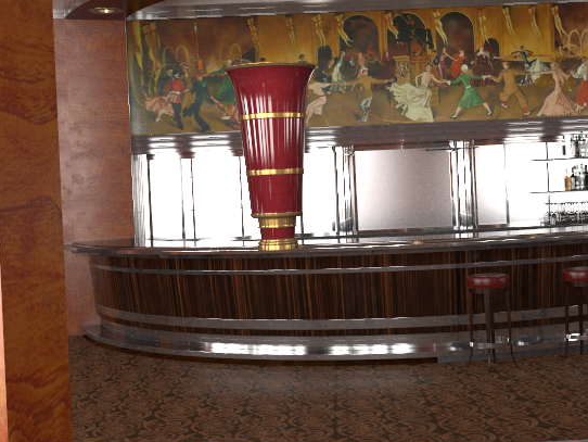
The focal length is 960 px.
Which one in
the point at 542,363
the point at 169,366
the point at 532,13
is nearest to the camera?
the point at 542,363

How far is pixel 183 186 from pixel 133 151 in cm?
70

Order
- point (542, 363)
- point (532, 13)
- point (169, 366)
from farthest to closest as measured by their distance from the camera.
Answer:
point (532, 13) > point (169, 366) > point (542, 363)

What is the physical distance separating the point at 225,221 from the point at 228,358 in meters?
2.57

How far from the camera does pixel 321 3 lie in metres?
11.0

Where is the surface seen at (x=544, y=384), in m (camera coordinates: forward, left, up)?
(7.00, -1.84, -1.20)

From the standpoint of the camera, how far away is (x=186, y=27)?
36.6 feet

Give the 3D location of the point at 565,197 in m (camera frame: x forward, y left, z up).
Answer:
(11.22, -3.22, 0.28)

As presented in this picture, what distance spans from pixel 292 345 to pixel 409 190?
11.1ft

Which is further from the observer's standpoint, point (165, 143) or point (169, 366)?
point (165, 143)

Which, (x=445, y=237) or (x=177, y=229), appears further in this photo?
(x=177, y=229)

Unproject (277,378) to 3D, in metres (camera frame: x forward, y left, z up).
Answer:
(7.85, 0.13, -1.27)

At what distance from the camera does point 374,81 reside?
36.3 feet

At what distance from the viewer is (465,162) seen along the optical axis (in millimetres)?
11058

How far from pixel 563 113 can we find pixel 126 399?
623 centimetres

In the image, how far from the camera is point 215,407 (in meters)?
6.92

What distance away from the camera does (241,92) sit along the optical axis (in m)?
3.91

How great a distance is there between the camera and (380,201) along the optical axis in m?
11.3

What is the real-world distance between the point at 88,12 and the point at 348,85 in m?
2.99

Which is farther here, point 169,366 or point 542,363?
point 169,366

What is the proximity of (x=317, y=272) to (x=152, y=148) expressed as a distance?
361cm

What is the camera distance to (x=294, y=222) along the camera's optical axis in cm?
399

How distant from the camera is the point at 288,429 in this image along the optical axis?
6.17 m
